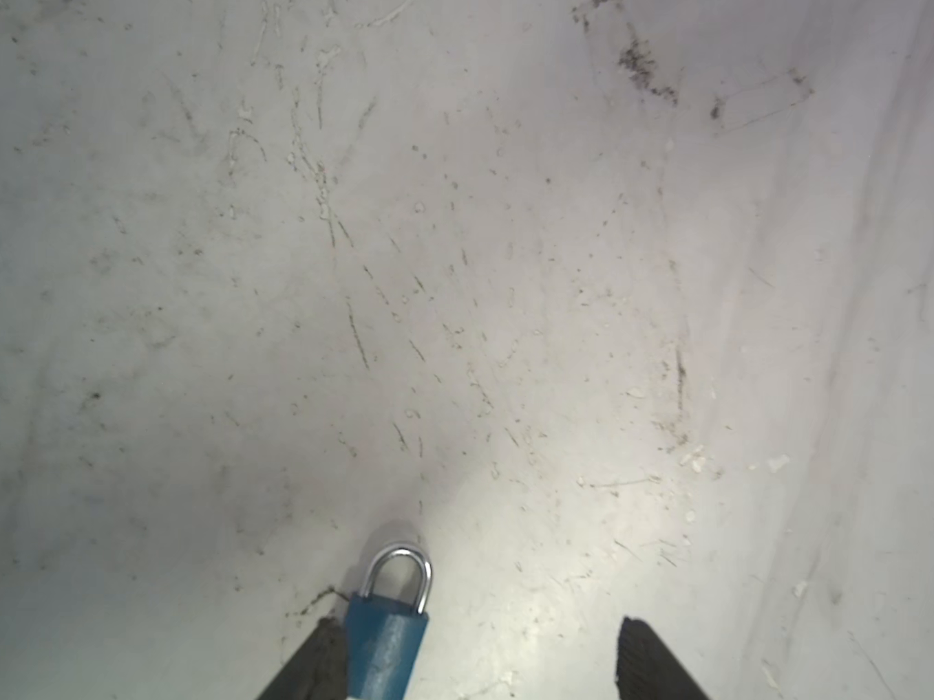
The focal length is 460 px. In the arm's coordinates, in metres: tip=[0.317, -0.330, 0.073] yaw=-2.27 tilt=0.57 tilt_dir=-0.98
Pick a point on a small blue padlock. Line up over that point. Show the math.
Small blue padlock: at (383, 624)
Spot straight below the gripper: (452, 566)
Error right in the picture ≈ -0.022 m
Error up in the picture ≈ -0.012 m
Picture right, in the arm's axes = (cos(yaw), sin(yaw)) = (cos(-2.27), sin(-2.27)) = (-0.644, -0.765)
Picture up, in the arm's axes = (-sin(yaw), cos(yaw)) = (0.765, -0.644)
Move = error right * picture right + error up * picture up = -0.022 * (-0.644, -0.765) + (-0.012) * (0.765, -0.644) = (0.005, 0.025) m
Target = tip + move = (0.317, -0.330) + (0.005, 0.025) = (0.322, -0.305) m
Distance to move = sqrt(0.005^2 + 0.025^2) = 0.025 m
Lined up already (within 0.02 m)? 0.025 >= 0.02, so no
